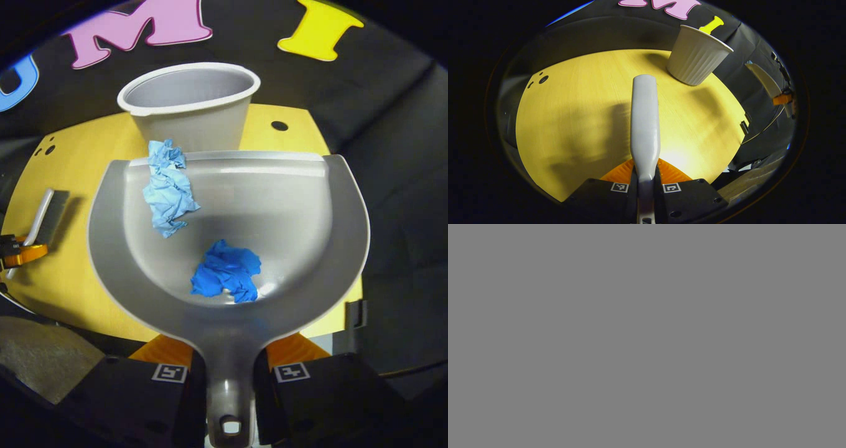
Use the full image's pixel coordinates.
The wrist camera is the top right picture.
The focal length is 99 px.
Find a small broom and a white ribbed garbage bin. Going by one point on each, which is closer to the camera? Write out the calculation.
Small broom: at (645, 118), depth ≈ 10.7 cm
White ribbed garbage bin: at (696, 59), depth ≈ 20.6 cm
Comparison: 10.7 < 20.6
Answer: small broom
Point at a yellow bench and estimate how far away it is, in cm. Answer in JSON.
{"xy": [572, 109], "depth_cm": 18.2}
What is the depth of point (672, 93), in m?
0.263
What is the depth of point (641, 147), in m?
0.096
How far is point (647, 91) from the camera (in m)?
0.122
